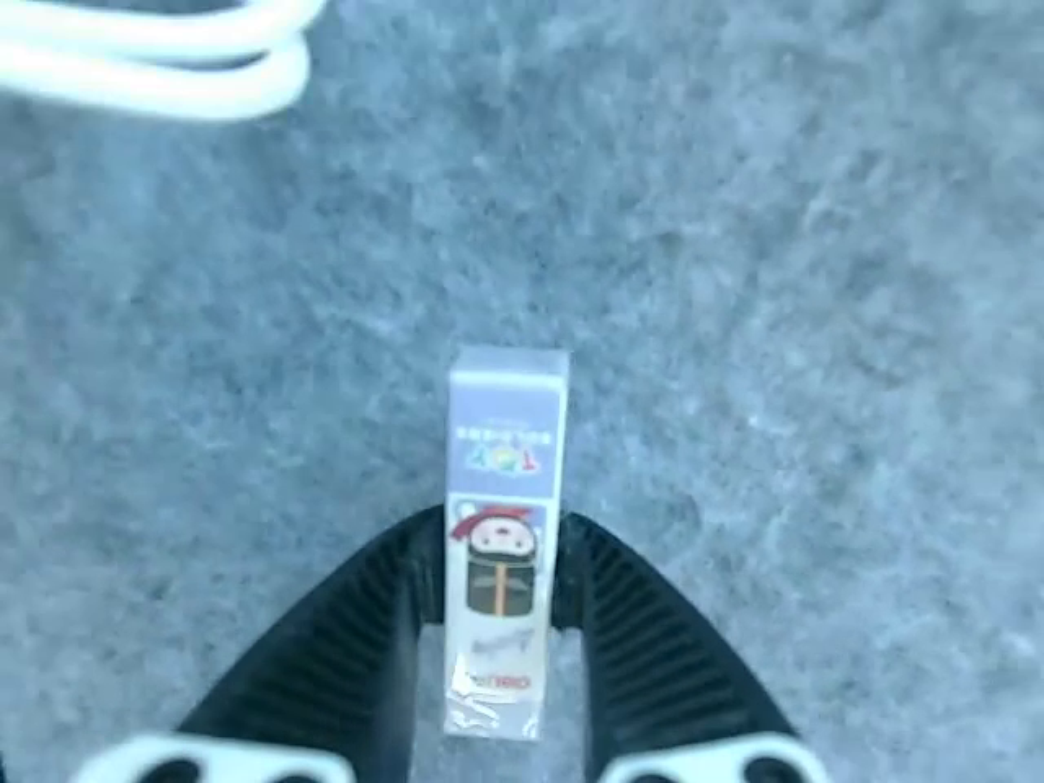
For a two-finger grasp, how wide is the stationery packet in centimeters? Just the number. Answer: 1.7
